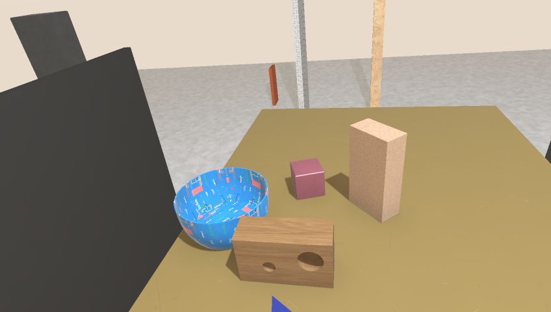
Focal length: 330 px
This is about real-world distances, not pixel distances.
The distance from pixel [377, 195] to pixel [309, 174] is 103 millimeters.
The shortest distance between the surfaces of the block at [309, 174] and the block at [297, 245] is 116 millimeters.
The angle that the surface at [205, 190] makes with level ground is 79 deg.
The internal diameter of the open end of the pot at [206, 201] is 124 millimeters.
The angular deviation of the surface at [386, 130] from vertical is 90 deg.
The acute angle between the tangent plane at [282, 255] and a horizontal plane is 90 deg.
